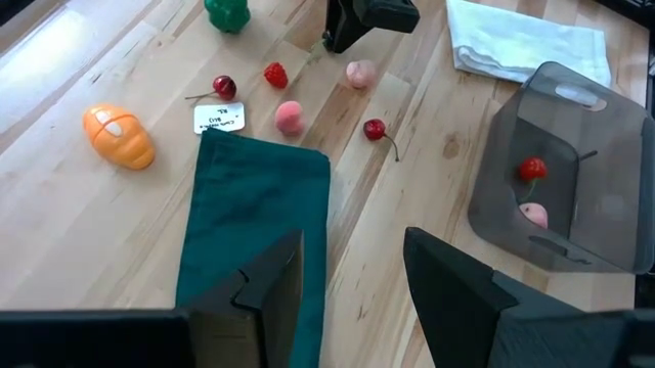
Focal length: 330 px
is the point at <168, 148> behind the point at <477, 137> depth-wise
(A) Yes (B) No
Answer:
B
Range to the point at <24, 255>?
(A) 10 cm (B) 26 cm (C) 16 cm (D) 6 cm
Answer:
B
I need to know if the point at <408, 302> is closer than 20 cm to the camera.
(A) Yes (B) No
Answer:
B
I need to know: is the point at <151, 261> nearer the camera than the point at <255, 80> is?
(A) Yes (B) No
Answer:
A
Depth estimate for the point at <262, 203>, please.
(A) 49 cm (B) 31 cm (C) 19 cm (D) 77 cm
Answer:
B
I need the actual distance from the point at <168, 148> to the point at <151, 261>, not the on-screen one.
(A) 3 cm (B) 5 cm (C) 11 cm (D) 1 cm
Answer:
C
